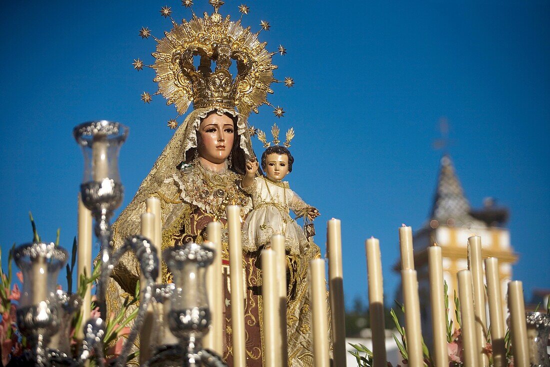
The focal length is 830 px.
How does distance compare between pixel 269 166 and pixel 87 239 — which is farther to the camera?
pixel 269 166

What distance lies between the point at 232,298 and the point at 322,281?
29cm

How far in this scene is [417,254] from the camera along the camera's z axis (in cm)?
829

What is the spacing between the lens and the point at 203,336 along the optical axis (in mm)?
2070

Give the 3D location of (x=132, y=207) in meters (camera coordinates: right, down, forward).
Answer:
(-0.72, 0.12, 4.19)

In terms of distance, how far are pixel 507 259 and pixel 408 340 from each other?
959cm

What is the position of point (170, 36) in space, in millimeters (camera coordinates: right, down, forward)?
(-588, -825, 4637)

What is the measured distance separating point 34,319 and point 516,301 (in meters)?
1.37

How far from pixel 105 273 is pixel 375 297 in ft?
2.78

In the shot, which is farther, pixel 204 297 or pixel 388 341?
pixel 388 341

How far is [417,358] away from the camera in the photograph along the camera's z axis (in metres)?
2.39

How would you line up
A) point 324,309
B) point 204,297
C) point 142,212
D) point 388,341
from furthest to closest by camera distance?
point 388,341, point 142,212, point 324,309, point 204,297

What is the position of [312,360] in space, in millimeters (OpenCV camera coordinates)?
(180, 845, 3947)

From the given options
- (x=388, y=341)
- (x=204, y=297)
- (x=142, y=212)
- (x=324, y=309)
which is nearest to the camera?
(x=204, y=297)

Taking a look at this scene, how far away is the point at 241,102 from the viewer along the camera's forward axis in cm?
479

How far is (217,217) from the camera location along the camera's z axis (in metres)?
4.29

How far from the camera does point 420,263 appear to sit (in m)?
8.58

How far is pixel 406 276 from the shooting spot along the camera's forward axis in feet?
7.97

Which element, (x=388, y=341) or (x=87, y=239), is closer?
(x=87, y=239)

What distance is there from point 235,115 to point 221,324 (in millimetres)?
2346

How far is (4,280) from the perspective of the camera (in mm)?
2584

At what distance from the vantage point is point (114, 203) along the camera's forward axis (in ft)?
7.23

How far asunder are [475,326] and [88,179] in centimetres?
127
